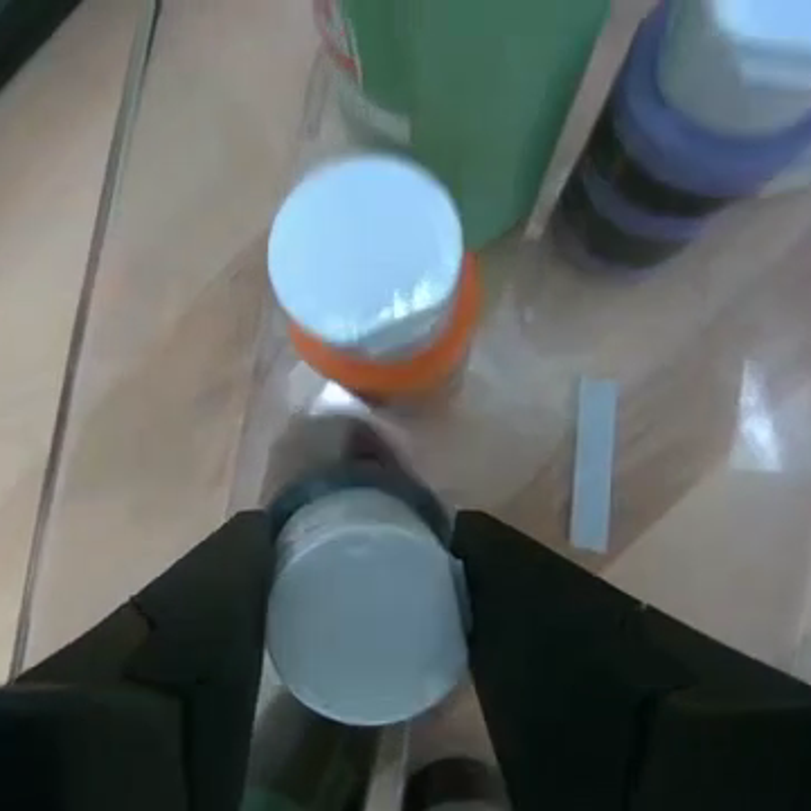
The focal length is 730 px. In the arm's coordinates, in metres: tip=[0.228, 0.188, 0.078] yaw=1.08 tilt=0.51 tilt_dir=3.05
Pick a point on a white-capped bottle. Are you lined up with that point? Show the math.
White-capped bottle: at (359, 613)
Spot straight below the gripper: (376, 539)
Error right in the image ≈ 0.000 m
Error up in the image ≈ -0.008 m
Image right, in the arm's axes = (cos(yaw), sin(yaw)) = (cos(1.08), sin(1.08)) = (0.471, 0.882)
Image up, in the arm's axes = (-sin(yaw), cos(yaw)) = (-0.882, 0.471)
Move = error right * image right + error up * image up = 0.000 * (0.471, 0.882) + (-0.008) * (-0.882, 0.471) = (0.007, -0.004) m
New position = tip + move = (0.228, 0.188) + (0.007, -0.004) = (0.235, 0.184) m
Length of the move = sqrt(0.007^2 + (-0.004)^2) = 0.008 m
Lined up (within 0.02 m)? 0.008 < 0.02, so yes
